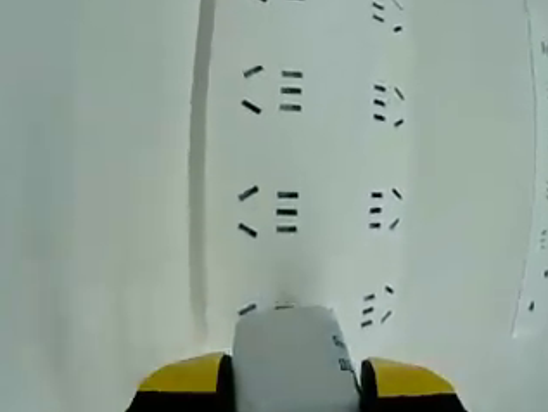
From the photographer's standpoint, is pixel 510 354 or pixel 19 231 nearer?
pixel 19 231

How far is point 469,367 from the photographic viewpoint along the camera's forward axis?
0.23 meters

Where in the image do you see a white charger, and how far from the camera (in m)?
[296, 369], 0.096 m

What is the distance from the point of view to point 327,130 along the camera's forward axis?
135 millimetres

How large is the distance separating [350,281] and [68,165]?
125 millimetres

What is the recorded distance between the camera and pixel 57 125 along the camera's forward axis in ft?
0.42

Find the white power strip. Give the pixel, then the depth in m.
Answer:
(299,101), 0.131 m

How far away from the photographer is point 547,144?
0.781ft

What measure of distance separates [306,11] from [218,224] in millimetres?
89

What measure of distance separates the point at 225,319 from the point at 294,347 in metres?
0.04

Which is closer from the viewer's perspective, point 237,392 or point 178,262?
point 237,392

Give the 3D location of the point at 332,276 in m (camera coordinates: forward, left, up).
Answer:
(0.143, -0.023, -0.028)

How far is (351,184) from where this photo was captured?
0.14 meters

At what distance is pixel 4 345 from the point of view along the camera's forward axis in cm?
12.7

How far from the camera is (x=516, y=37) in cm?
21.3

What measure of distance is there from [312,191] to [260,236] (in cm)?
2.6

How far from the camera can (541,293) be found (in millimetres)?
262

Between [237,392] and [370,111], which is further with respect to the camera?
[370,111]

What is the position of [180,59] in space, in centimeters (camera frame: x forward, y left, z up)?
(14.1, 4.0, 6.1)
